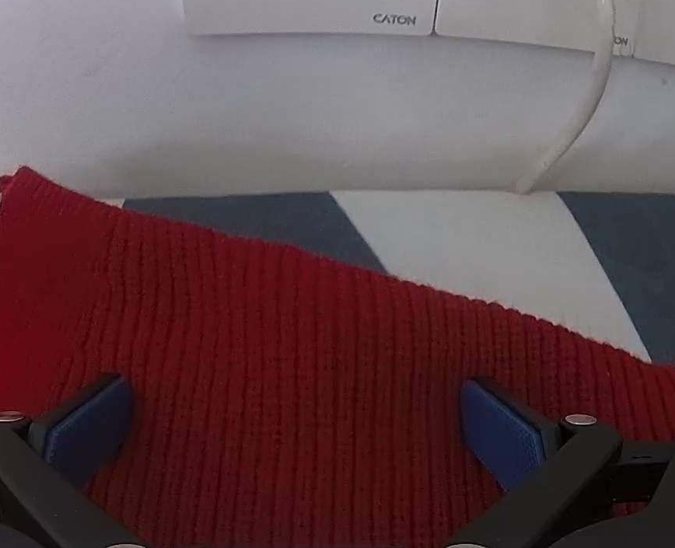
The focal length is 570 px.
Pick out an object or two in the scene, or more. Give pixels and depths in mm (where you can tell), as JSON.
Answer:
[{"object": "sweater", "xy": [247, 332], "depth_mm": 130}, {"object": "white network cable", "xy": [597, 36]}]

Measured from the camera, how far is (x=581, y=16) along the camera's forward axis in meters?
0.184

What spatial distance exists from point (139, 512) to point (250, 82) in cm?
14.9

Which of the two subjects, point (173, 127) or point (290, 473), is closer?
point (290, 473)

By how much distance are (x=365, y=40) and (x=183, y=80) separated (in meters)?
0.066

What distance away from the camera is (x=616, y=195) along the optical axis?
232 mm

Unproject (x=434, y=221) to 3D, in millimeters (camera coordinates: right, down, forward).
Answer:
(36, -19, 213)

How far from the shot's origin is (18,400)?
110mm

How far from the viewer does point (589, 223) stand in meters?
0.218

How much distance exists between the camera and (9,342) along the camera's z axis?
0.389ft

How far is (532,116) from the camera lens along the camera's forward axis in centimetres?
21.6

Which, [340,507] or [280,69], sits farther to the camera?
[280,69]

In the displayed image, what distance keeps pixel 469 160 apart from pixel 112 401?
17.0 centimetres

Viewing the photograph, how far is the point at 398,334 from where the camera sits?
0.430 ft

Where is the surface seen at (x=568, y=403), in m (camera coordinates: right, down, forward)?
(0.053, 0.030, 0.123)

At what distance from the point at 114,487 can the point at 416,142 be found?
0.546ft

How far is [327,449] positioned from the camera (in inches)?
4.54

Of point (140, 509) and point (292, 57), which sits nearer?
point (140, 509)
